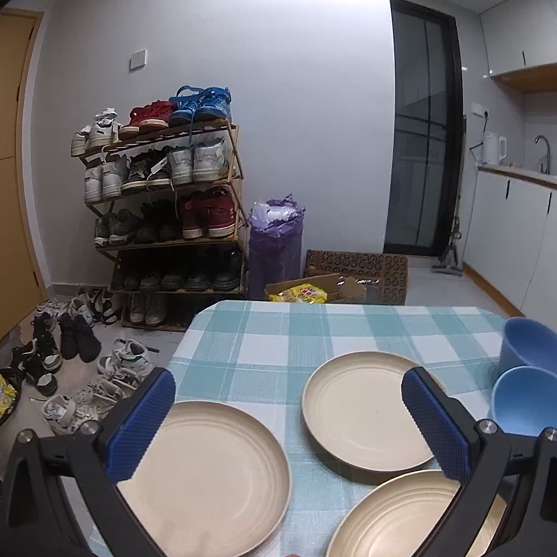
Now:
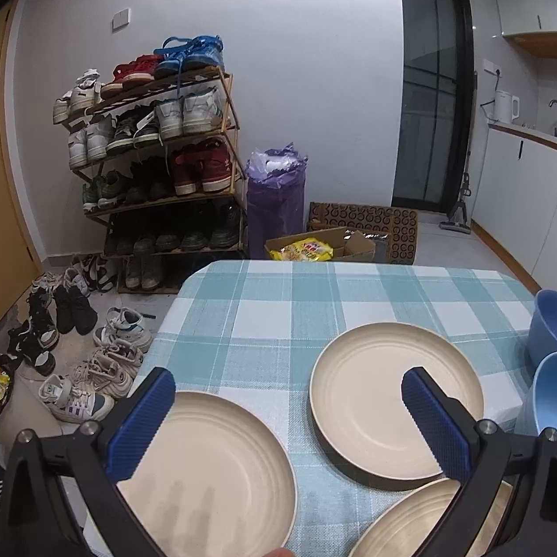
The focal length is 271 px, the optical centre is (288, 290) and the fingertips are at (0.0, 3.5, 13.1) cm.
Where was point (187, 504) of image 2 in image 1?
[188, 507]
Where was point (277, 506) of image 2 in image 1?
[274, 494]
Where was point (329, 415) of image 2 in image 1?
[318, 423]
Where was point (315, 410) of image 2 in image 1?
[307, 418]
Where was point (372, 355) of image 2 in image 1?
[357, 377]
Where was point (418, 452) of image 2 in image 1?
[397, 452]
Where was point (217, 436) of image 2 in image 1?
[224, 438]
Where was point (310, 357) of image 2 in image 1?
[303, 379]
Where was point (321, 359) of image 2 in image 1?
[312, 379]
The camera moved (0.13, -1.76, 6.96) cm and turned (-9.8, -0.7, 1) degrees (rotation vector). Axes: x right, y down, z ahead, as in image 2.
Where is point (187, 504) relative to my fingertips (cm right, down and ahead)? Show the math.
Match in image 1: (188, 507)
Lens distortion: too large to triangulate
Depth ~ 16.6 cm
Right of the camera ~ -8.8 cm
Down from the camera ~ 18.5 cm
From the fingertips = (right, down, depth) - fingertips = (-8.8, 18.5, 16.6) - (0.0, 3.5, 13.1) = (-8.8, 15.0, 3.5) cm
Between the fingers? no
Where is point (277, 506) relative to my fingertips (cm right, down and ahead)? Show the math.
Match in image 1: (274, 494)
Lens distortion: too large to triangulate
Depth ~ 17.0 cm
Right of the camera ~ -0.9 cm
Down from the camera ~ 17.8 cm
From the fingertips = (right, down, depth) - fingertips = (-0.9, 17.8, 17.0) - (0.0, 3.5, 13.1) = (-0.9, 14.3, 3.9) cm
Between the fingers? no
